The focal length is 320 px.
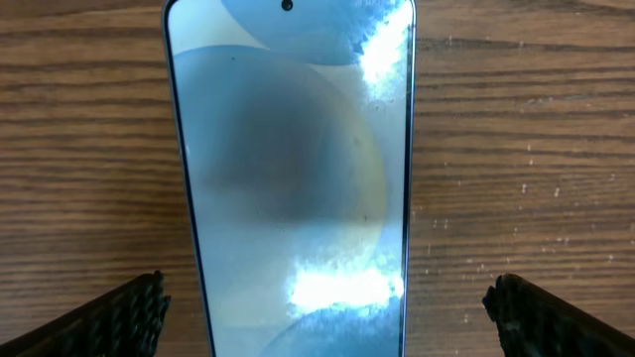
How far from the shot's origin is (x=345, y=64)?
10.6 cm

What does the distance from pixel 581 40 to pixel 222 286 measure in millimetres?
154

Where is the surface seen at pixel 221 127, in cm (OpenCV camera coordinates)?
(-3.3, -1.8, 11.0)

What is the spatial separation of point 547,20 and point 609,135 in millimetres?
48

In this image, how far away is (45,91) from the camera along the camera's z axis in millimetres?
107

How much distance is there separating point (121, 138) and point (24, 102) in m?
0.033

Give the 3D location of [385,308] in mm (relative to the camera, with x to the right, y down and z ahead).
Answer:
(27, 52, 129)

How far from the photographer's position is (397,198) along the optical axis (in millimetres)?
118

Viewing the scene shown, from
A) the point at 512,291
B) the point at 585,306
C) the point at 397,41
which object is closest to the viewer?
the point at 512,291

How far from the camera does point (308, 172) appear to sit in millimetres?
115

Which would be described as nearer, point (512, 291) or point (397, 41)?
point (512, 291)

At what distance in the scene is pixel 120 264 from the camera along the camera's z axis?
0.402 feet

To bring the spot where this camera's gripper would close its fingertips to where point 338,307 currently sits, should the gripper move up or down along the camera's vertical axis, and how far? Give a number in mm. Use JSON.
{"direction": "down", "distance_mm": 18}

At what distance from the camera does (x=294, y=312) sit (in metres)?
0.129

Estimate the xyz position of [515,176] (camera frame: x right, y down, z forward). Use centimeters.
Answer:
(7.2, -0.1, 11.7)

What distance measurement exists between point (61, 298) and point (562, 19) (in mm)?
208

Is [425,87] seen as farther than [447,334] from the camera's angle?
No

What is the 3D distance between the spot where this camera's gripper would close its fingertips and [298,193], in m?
0.036

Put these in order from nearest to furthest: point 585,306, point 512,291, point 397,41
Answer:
point 512,291 → point 397,41 → point 585,306

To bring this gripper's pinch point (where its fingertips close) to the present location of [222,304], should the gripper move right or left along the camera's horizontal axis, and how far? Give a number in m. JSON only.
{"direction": "left", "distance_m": 0.037}

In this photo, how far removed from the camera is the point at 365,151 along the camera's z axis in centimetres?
11.3

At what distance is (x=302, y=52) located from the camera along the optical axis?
10.4 centimetres

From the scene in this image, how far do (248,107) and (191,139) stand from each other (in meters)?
0.023

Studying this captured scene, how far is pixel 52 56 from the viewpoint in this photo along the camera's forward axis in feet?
0.341

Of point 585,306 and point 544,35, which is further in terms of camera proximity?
point 585,306

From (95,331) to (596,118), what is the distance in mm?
160

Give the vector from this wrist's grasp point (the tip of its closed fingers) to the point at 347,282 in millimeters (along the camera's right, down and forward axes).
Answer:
(12, 6, 30)
